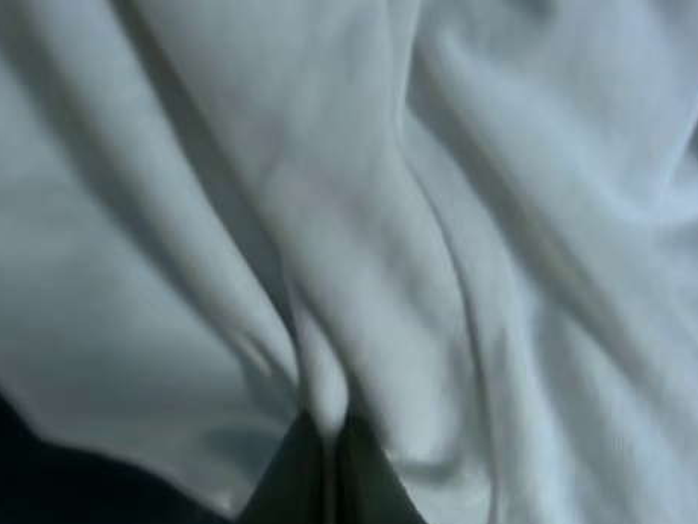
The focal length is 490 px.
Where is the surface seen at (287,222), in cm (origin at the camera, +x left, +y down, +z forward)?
(1.3, -0.8, 10.2)

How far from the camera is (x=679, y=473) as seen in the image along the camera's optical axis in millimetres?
130

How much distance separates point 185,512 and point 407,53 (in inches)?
4.46

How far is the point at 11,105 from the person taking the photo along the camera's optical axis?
9.2 cm

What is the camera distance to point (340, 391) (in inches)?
4.11

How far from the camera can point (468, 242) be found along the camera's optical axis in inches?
4.44

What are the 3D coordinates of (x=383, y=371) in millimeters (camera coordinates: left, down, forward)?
(-7, 23, 106)

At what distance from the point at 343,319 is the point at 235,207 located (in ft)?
0.11

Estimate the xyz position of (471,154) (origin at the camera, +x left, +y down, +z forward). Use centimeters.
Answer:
(-2.7, -2.4, 11.2)

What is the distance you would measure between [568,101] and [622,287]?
0.05 meters

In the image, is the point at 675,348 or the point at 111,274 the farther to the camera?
the point at 675,348

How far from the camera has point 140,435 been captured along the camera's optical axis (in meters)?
0.11

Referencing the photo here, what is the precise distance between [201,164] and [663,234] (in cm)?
11.3

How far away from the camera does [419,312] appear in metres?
0.11

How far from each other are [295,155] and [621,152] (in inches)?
3.10

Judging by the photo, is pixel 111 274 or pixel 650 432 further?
pixel 650 432

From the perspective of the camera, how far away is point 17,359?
0.10 m

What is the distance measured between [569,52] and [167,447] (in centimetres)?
12.7

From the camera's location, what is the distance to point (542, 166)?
0.11 metres

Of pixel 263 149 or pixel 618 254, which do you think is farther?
pixel 618 254

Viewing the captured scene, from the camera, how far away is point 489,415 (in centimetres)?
11.7
